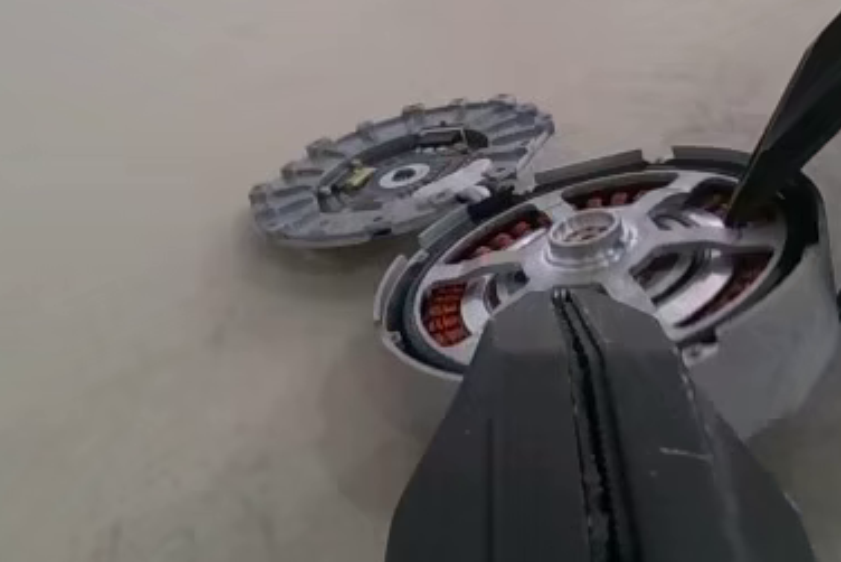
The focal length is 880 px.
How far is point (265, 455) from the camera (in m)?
0.185
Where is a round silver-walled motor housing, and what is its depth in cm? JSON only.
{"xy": [627, 227], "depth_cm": 17.8}
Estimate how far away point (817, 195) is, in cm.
18.0
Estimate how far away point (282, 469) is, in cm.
18.2
